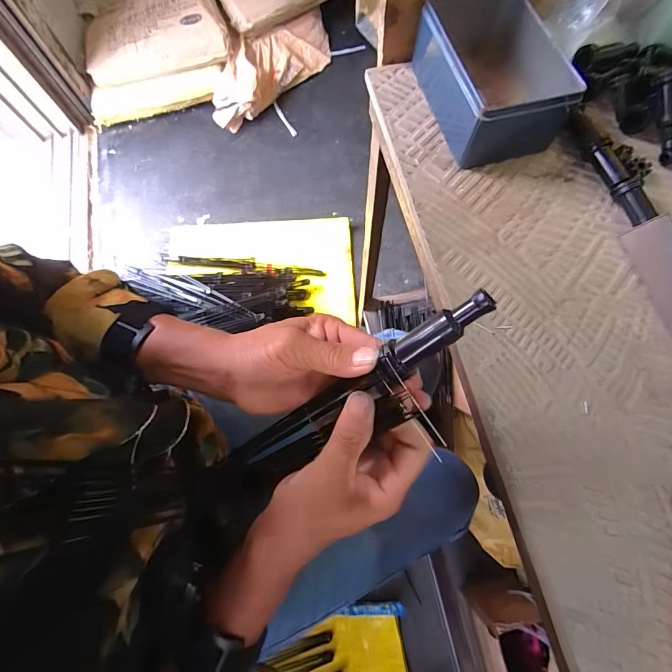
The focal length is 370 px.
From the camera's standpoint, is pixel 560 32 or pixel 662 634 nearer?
pixel 662 634

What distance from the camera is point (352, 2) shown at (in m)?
1.40

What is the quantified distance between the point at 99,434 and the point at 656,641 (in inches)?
14.03

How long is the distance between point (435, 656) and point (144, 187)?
1.60 meters

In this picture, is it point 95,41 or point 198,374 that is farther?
point 95,41

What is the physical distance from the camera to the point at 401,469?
0.23 m

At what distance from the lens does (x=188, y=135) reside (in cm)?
134.1

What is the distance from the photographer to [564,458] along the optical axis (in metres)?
0.26

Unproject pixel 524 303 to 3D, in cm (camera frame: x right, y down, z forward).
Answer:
(15.7, -2.8, 29.9)

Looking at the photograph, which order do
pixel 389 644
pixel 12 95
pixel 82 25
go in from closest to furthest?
1. pixel 389 644
2. pixel 12 95
3. pixel 82 25

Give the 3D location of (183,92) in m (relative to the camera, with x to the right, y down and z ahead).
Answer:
(-0.545, -0.878, 1.296)

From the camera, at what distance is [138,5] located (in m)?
1.27

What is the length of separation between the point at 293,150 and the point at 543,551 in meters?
1.38

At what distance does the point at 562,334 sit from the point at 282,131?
4.443ft

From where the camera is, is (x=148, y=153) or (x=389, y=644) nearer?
(x=389, y=644)

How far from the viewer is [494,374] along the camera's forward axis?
0.923 ft

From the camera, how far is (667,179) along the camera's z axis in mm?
334

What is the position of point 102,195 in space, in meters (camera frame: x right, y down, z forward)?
(-0.818, -0.500, 1.292)

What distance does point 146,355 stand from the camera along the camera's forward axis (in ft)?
0.91

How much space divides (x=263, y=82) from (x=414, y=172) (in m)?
1.32

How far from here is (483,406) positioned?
277 millimetres

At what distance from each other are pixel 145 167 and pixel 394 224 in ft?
2.98

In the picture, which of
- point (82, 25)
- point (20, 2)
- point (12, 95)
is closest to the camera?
point (20, 2)
